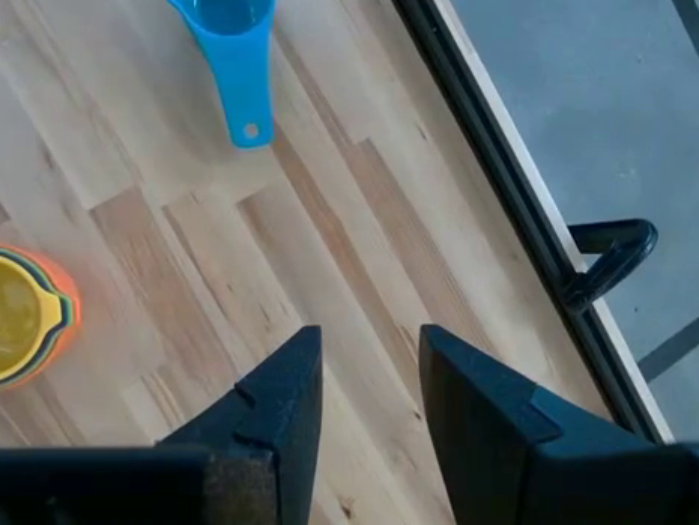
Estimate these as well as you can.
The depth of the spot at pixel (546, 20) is 140.9 cm.
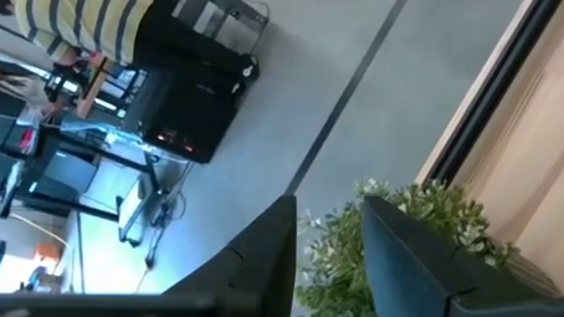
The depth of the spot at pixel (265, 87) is 278.0 cm.
